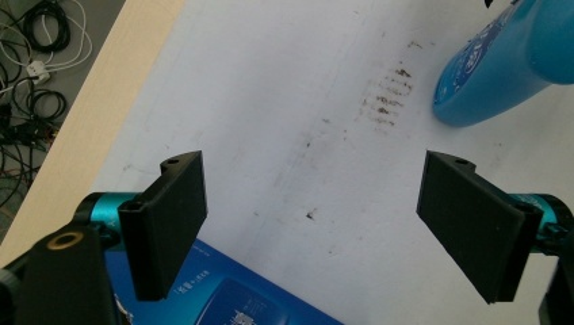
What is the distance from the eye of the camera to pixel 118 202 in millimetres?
77

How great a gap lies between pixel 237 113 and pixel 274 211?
117 millimetres

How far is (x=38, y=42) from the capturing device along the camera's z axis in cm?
114.7

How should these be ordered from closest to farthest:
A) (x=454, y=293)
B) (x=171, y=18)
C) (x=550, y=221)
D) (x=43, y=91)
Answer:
(x=550, y=221), (x=454, y=293), (x=171, y=18), (x=43, y=91)

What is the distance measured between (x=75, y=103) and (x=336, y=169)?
1.142ft

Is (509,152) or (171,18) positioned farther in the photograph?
(171,18)

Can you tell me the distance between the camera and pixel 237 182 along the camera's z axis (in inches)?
12.76

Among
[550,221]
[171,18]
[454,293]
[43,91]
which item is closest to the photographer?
[550,221]

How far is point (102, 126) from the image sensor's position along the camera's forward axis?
0.38 meters

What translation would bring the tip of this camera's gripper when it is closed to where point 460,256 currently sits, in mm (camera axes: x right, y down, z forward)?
(41, 20, -28)

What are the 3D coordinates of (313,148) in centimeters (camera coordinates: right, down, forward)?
(2.8, -1.5, 31.6)

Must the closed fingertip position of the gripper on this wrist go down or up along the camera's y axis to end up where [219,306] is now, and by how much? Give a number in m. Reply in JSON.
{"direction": "down", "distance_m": 0.099}

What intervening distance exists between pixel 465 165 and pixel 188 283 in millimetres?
214

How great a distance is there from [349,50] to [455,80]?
0.374 feet

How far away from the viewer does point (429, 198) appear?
110 millimetres

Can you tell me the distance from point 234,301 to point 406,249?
0.580 feet

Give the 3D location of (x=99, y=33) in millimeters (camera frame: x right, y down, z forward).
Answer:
(-726, -500, 1126)

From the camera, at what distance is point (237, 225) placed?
32.0cm

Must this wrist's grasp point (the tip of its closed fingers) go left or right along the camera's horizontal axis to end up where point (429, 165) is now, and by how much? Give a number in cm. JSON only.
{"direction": "right", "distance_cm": 4.4}

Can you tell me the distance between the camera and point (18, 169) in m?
1.13

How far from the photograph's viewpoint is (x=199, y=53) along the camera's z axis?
0.34m

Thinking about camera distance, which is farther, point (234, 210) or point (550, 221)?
point (234, 210)

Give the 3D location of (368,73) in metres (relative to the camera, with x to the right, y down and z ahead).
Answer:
(0.087, -0.095, 0.314)

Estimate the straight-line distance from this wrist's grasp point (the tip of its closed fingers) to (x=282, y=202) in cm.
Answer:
20.6

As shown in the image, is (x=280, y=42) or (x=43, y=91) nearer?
(x=280, y=42)

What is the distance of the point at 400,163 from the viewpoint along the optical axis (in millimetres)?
304

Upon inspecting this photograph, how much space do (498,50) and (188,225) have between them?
0.695 feet
